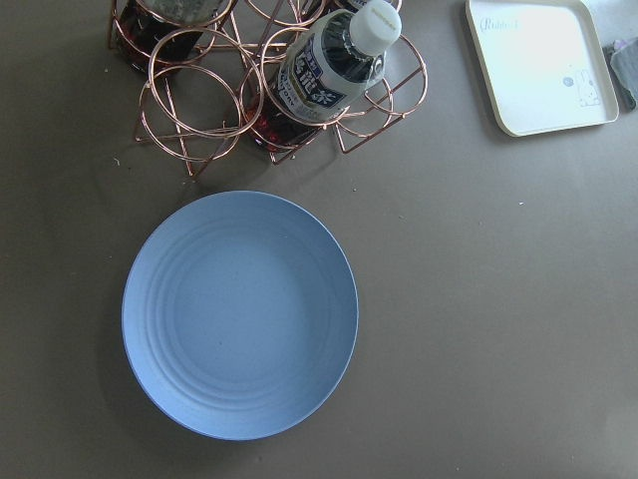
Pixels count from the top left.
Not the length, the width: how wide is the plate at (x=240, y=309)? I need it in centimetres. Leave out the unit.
22.0

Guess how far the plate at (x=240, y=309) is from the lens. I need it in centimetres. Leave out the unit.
44.6

